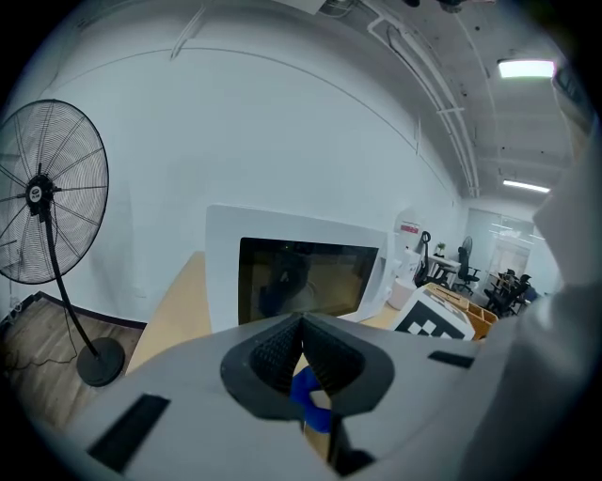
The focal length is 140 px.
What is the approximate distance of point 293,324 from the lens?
94 millimetres

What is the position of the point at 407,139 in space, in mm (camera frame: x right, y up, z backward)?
(1313, 1290, -1296)

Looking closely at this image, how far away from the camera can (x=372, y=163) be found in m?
1.132

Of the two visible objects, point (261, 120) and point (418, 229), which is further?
point (418, 229)

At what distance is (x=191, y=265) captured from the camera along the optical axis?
49.6cm

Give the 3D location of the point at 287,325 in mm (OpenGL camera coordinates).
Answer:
(-10, -56, -87)

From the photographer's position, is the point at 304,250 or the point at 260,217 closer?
the point at 260,217

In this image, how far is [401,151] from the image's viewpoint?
127.2 cm

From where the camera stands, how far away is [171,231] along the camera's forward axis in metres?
0.662

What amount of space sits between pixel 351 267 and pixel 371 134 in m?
1.434

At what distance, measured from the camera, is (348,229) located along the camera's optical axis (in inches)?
9.04

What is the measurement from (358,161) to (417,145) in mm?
1299

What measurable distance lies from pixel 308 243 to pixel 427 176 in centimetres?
254.3

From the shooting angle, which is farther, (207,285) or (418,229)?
(418,229)

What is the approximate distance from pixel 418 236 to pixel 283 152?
1590 millimetres

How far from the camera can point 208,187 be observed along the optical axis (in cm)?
70.1

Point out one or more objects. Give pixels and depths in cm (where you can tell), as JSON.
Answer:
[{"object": "blue cloth", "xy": [309, 399]}, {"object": "microwave door", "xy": [302, 277], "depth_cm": 22.4}]

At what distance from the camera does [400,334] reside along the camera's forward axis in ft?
0.201
